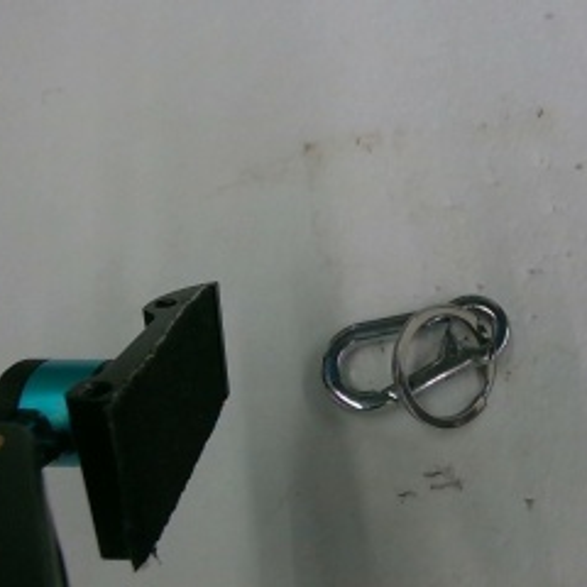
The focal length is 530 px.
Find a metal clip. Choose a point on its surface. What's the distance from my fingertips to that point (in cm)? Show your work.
Where the fingertips would meet: pixel (405, 333), depth ≈ 11.2 cm
Metal clip: pixel (470, 311), depth ≈ 13.5 cm
Ahead = object depth - fingertip depth = 13.5 - 11.2 = 2.3 cm
Right of the fingertips ≈ 1.8 cm
Down from the fingertips ≈ -0.4 cm
Straight-line distance = sqrt(ahead^2 + right^2 + down^2) = sqrt(2.3^2 + 1.8^2 + (-0.4)^2) = 2.9 cm
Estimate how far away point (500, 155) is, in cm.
15.5
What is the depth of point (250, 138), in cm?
15.9
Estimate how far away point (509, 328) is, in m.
0.14
